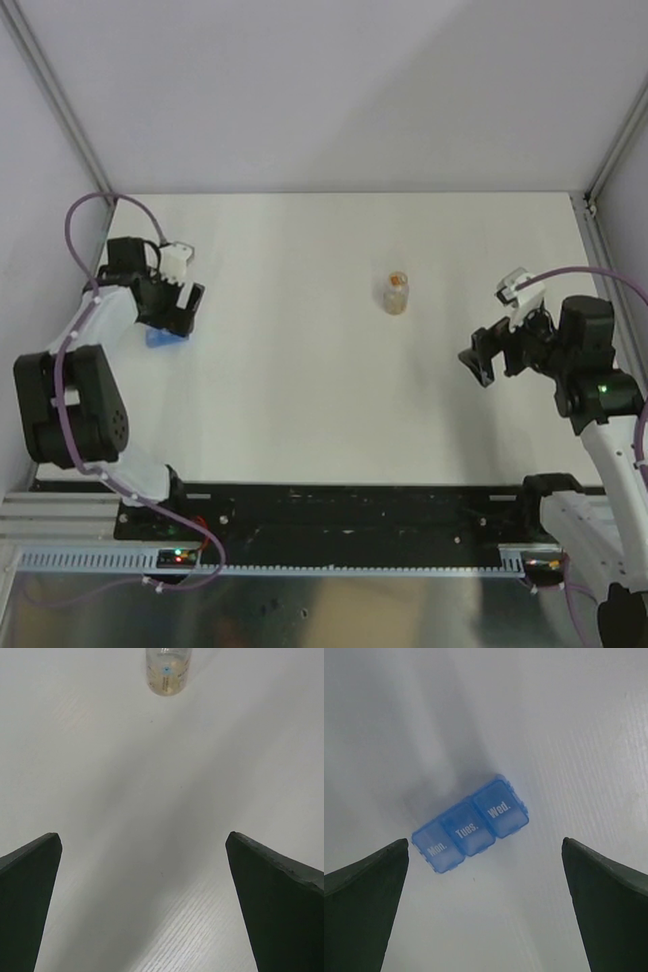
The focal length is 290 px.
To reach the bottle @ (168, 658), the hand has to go right.
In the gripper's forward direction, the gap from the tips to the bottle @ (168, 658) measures 231 millimetres.
